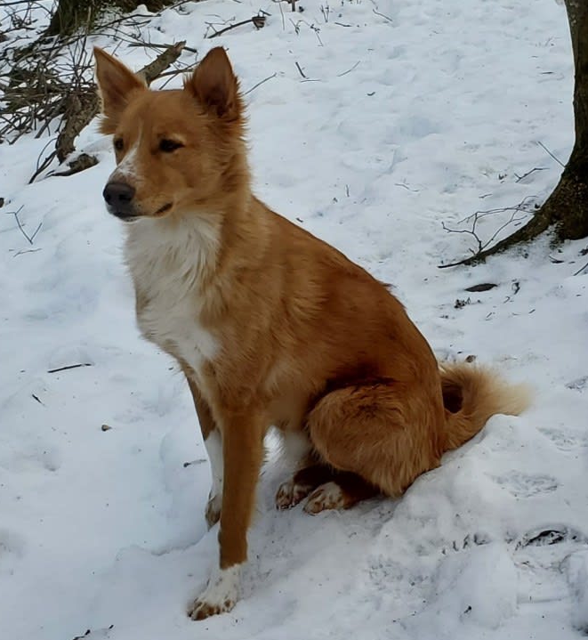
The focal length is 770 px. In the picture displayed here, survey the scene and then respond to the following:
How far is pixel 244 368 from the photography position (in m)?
2.51

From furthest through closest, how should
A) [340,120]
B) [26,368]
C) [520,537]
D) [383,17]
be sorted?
[383,17], [340,120], [26,368], [520,537]

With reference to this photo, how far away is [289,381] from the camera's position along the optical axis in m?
2.69

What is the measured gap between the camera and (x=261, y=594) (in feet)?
8.09

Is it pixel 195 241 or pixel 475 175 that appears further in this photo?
pixel 475 175

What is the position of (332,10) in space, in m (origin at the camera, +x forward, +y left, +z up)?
(8.22, -0.40, 3.28)

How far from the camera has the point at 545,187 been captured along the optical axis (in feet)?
15.1

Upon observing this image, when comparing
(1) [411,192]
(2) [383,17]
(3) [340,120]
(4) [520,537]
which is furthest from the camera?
(2) [383,17]

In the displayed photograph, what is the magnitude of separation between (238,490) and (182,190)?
39.4 inches

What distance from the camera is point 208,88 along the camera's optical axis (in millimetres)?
2624

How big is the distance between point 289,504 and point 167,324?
2.83 feet

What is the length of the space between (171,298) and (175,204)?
0.31 m

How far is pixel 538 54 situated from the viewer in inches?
256

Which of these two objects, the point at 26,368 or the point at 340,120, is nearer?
the point at 26,368

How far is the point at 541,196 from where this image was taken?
14.9 feet

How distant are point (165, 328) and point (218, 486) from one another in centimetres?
68

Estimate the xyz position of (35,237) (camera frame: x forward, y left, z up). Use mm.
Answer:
(5225, 1748, 558)

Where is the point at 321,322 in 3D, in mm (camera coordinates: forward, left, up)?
(2754, -98, -10)

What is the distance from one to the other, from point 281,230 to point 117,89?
2.58ft

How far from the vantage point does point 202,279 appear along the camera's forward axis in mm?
2528

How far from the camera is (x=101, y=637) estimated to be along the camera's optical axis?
2.36 metres

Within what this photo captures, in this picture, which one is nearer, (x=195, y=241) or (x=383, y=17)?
(x=195, y=241)

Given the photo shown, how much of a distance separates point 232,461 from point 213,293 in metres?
0.56
